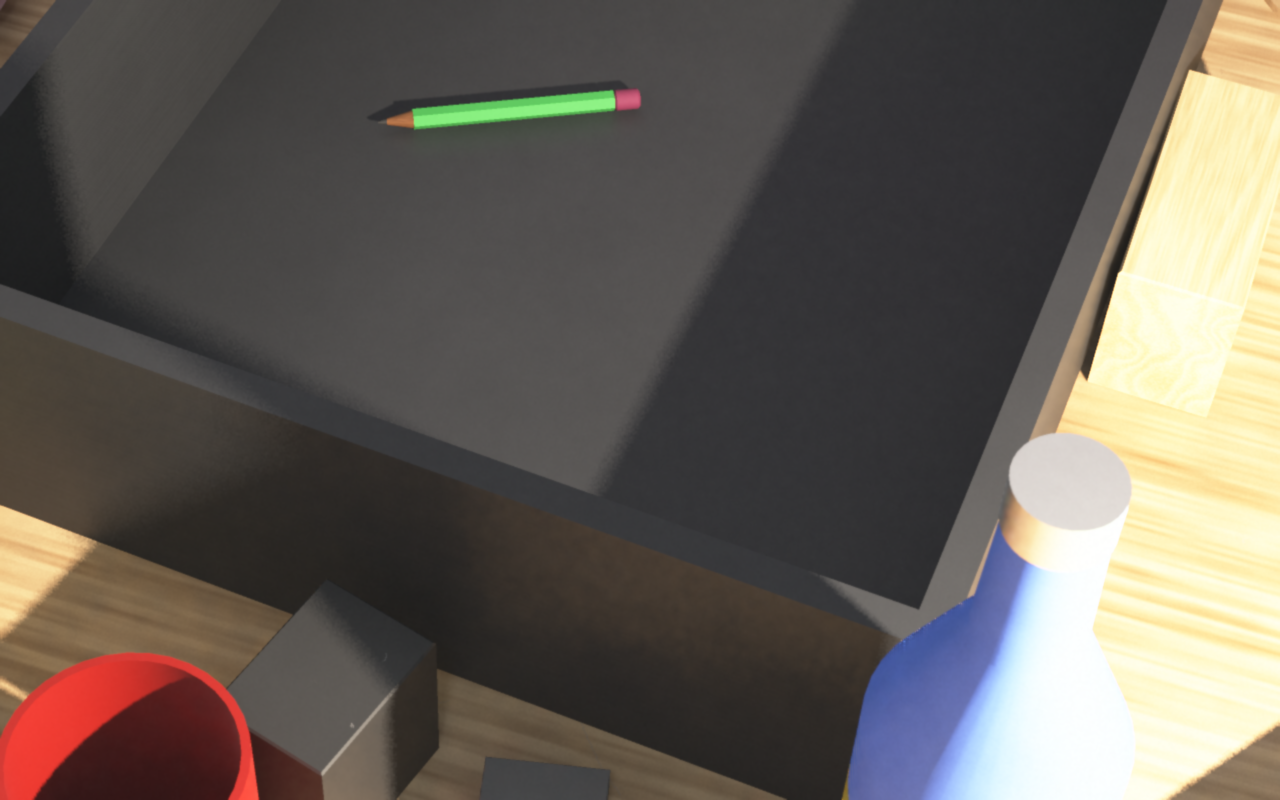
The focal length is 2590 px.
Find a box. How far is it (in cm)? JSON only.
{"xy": [340, 703], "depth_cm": 85.0}
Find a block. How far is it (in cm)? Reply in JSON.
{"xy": [1193, 247], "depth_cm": 99.7}
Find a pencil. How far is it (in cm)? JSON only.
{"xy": [517, 109], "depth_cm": 110.6}
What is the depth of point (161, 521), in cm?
94.0
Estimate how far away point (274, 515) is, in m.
0.907
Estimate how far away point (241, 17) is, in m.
1.117
